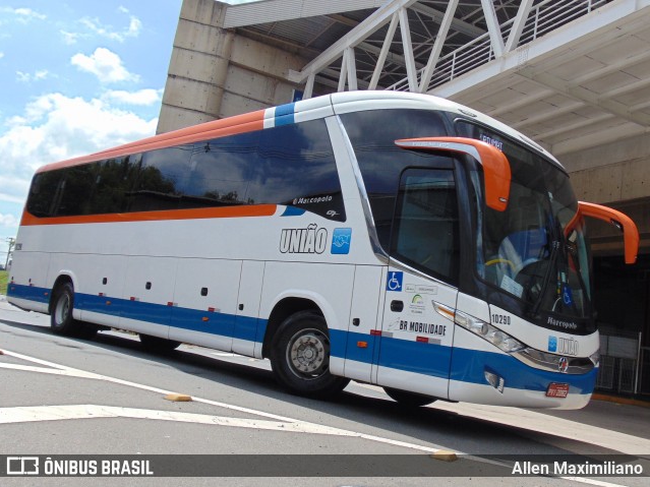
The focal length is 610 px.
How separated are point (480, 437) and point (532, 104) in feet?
32.6

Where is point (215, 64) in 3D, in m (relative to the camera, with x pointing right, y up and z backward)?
(-4.47, 7.28, -24.82)

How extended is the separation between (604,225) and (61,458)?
18.4m

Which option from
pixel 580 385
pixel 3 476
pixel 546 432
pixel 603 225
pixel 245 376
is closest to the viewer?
pixel 3 476

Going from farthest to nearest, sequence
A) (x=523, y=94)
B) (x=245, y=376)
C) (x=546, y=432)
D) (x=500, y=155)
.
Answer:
(x=523, y=94), (x=245, y=376), (x=546, y=432), (x=500, y=155)

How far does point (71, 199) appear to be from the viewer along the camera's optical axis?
13238 millimetres

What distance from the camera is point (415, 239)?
6755mm

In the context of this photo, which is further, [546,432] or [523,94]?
[523,94]

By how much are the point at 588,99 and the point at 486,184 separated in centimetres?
899

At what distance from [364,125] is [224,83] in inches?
738

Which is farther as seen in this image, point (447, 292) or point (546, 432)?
point (546, 432)

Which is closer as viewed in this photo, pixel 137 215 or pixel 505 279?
pixel 505 279

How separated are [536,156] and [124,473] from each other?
5742mm

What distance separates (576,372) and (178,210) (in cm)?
657

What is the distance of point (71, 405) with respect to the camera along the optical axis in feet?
18.5

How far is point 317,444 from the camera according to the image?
5.19 metres

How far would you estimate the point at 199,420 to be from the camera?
5.59 metres

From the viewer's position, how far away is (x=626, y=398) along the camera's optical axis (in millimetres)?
17335

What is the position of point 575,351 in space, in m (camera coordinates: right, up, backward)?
(2.70, -1.16, -6.59)

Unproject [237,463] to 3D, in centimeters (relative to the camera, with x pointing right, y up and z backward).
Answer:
(-63, -158, -439)

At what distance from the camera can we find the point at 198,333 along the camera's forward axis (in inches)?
363

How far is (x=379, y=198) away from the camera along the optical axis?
281 inches

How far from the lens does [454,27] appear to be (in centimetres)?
2053
